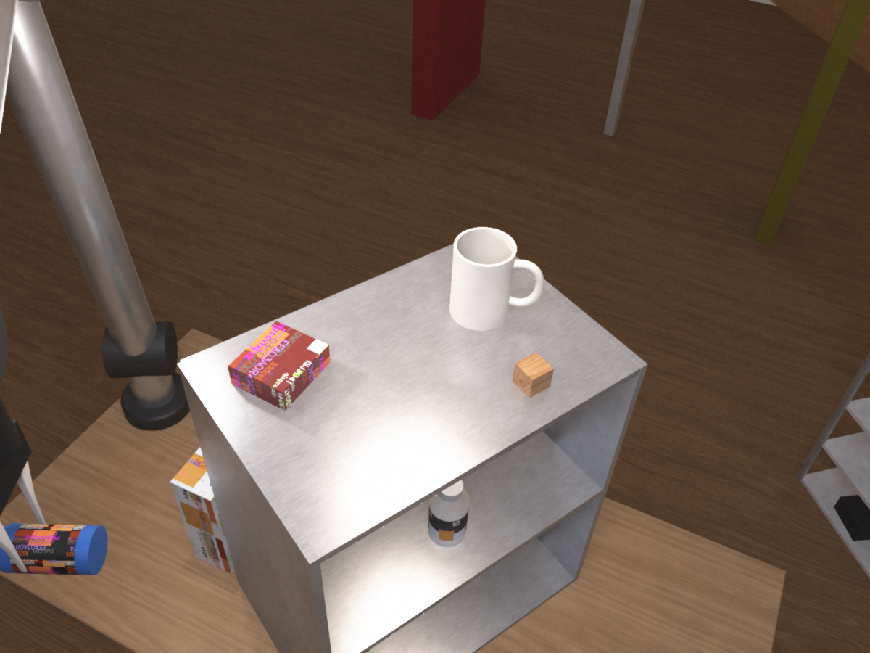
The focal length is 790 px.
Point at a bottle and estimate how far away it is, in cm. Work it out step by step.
Pixel: (449, 516)
Edges: (429, 512), (467, 514)
Apparent size = sqrt((467 - 429)**2 + (514 - 512)**2) = 38 px
True size ~ 4.6 cm
Depth = focal length * true size / apparent size = 790 * 4.6 / 38 = 95.6 cm
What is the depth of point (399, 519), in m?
1.017
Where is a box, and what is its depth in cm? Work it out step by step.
Pixel: (279, 365)
Edges: (251, 393), (306, 335)
Apparent size = sqrt((306 - 251)**2 + (393 - 335)**2) = 80 px
True size ~ 8.7 cm
Depth = focal length * true size / apparent size = 790 * 8.7 / 80 = 85.9 cm
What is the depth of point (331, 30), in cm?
421.0
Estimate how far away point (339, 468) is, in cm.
78.0
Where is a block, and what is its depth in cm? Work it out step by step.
Pixel: (532, 374)
Edges: (519, 361), (546, 388)
Apparent size = sqrt((546 - 519)**2 + (388 - 361)**2) = 38 px
True size ~ 4.3 cm
Depth = focal length * true size / apparent size = 790 * 4.3 / 38 = 89.4 cm
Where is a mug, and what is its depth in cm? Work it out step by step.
Pixel: (486, 284)
Edges: (494, 327), (501, 230)
Apparent size = sqrt((501 - 494)**2 + (327 - 230)**2) = 97 px
True size ~ 11.2 cm
Depth = focal length * true size / apparent size = 790 * 11.2 / 97 = 91.2 cm
